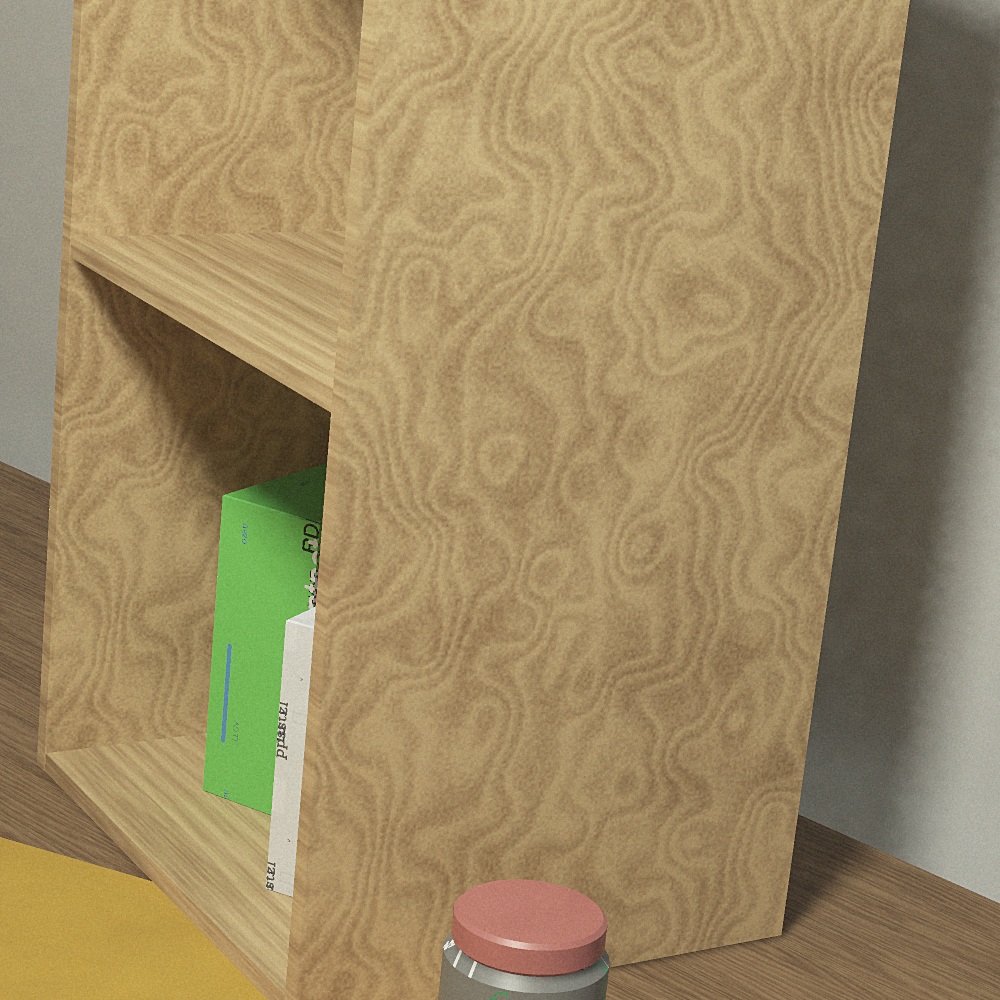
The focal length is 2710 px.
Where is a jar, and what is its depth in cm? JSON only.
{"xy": [525, 944], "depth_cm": 111.6}
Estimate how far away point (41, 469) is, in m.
2.179
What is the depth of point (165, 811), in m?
1.454
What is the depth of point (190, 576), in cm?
152.7
